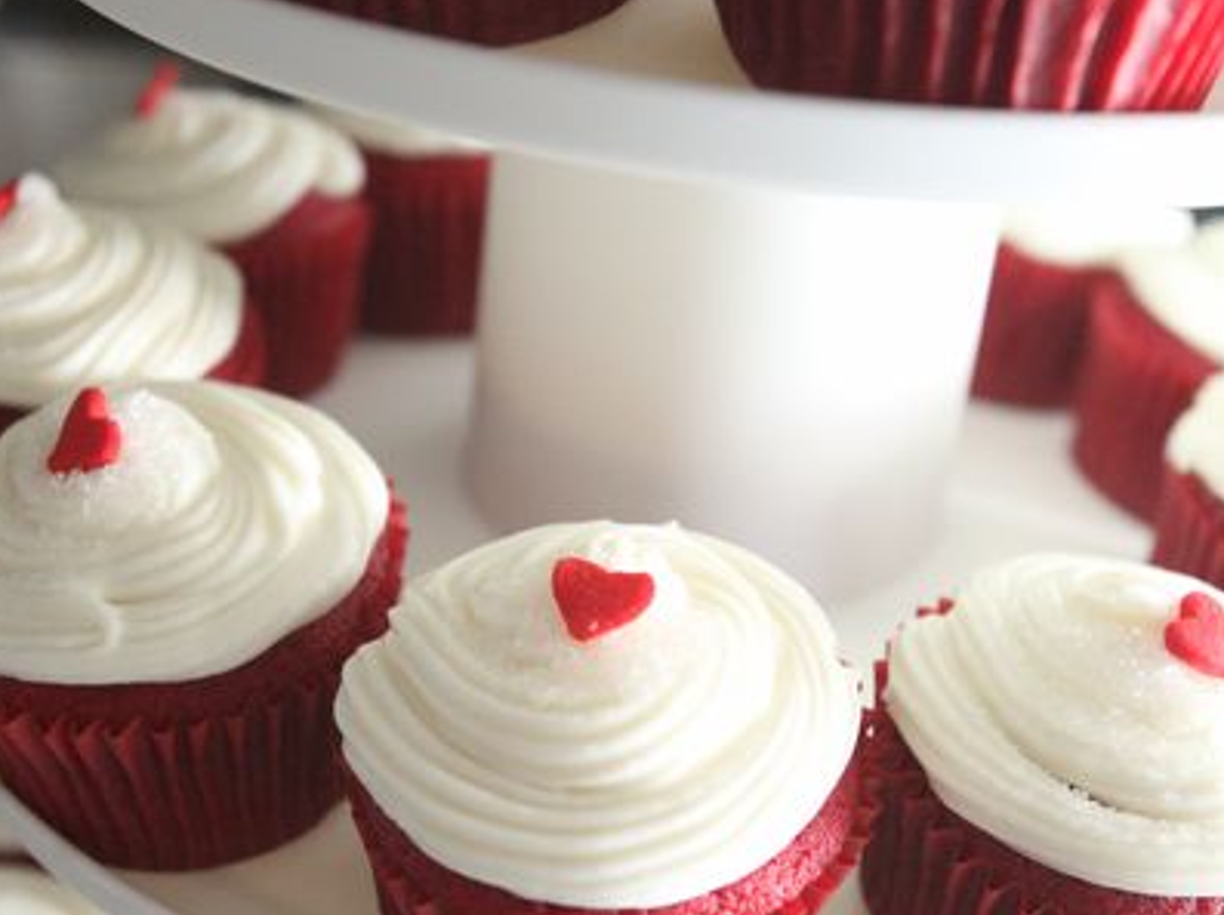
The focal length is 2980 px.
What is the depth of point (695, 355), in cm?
44.5
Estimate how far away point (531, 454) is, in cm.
47.4
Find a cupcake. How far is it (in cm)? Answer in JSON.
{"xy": [602, 780], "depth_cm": 37.7}
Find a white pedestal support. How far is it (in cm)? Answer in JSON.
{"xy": [726, 365], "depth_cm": 44.5}
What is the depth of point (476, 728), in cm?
38.4
